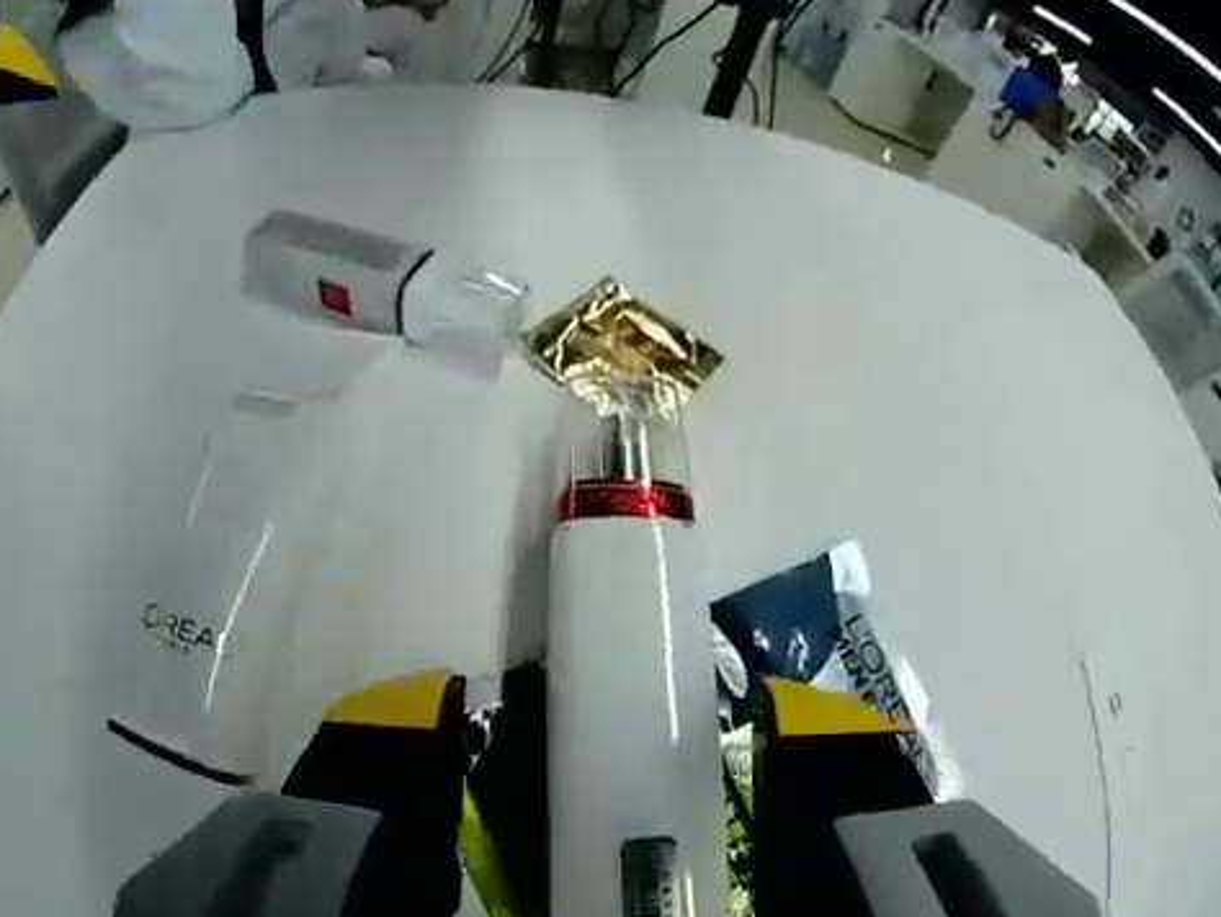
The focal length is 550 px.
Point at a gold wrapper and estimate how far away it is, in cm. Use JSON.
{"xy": [606, 341], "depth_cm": 21.5}
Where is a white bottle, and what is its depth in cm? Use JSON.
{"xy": [634, 771], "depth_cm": 9.7}
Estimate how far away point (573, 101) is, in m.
0.36
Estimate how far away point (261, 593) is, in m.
0.13
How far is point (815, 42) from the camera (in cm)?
295.5
